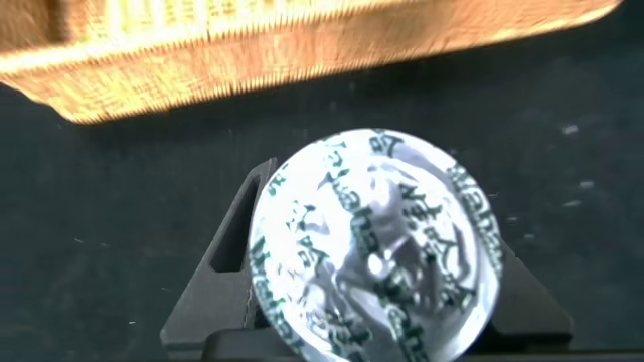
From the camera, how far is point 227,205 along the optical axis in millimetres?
209

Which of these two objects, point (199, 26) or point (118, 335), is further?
point (118, 335)

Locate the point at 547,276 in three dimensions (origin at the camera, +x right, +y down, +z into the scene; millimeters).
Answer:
(140, 58, 194)

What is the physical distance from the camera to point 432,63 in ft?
0.73

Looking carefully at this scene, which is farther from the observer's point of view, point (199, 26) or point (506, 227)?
point (506, 227)

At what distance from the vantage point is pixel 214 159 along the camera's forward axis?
0.21 meters

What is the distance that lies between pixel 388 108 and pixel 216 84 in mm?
114

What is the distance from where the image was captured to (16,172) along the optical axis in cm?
21.6

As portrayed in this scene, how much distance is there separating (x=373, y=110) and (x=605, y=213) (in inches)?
6.19

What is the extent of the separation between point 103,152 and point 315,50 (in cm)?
15.7

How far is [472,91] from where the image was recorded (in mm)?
218

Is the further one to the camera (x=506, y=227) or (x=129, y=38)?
(x=506, y=227)

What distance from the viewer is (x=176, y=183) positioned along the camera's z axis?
0.696 ft

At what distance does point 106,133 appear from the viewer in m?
0.22

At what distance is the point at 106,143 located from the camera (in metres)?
0.22

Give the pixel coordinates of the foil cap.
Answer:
(377, 250)

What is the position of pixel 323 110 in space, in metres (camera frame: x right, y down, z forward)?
(0.005, -0.047, 0.220)

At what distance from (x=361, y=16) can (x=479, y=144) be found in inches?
4.39
